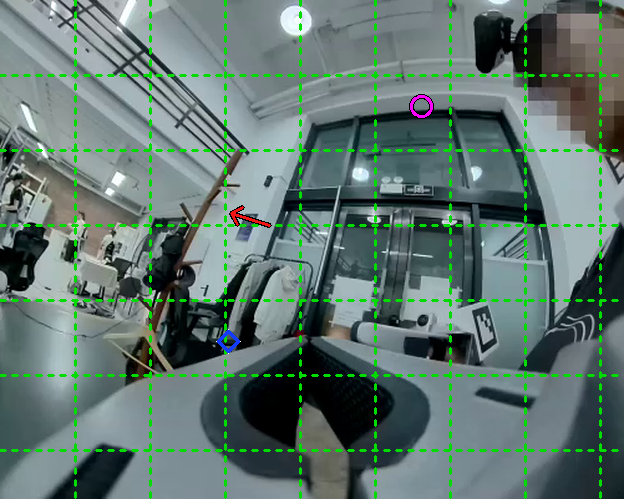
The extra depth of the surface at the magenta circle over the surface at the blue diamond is one hundred twenty-six centimetres.
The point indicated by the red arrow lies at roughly two hundred ninety centimetres from the camera.
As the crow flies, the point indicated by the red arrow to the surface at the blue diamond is two hundred twenty-three centimetres.
